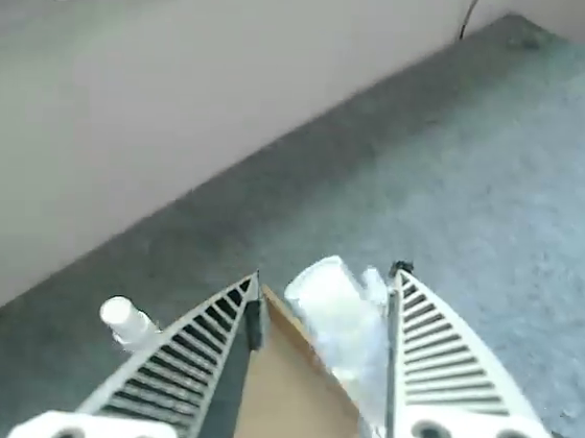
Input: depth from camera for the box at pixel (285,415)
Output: 356 millimeters
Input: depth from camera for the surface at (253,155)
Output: 544 millimeters
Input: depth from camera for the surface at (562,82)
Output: 541 millimeters
